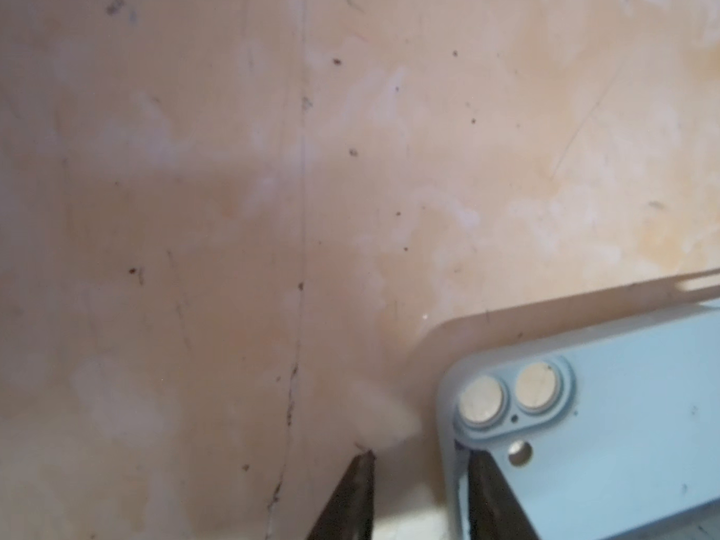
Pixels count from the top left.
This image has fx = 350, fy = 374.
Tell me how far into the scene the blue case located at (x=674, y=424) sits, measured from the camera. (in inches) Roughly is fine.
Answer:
4 inches, roughly.
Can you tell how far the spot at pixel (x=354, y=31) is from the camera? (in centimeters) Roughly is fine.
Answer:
The spot at pixel (x=354, y=31) sits about 9 centimeters away.
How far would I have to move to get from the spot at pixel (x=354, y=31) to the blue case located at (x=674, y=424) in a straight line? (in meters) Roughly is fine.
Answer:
Somewhere around 0.15 meters.
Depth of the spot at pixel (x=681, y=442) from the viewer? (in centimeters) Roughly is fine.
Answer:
I'd say 10 centimeters.
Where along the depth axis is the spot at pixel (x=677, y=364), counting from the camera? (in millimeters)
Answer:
The camera is 99 millimeters from the spot at pixel (x=677, y=364).
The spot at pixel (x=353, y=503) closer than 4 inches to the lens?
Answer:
yes
